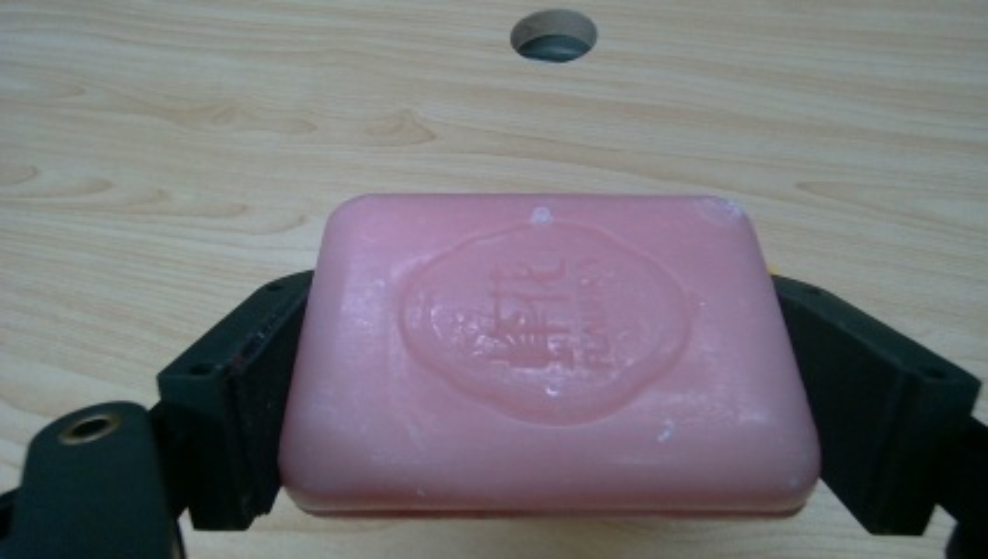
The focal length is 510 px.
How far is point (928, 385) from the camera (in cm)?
6.1
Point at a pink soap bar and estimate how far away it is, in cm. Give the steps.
Position in the image: (546, 371)
Edge pixels: (299, 355), (791, 355)
Span in the image = 791 - 299 = 492 px
Real span ≈ 7.2 cm
Distance = focal length · real span / span in the image = 510 · 7.2 / 492 = 7.5 cm
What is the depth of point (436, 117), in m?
0.268
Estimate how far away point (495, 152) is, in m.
0.252
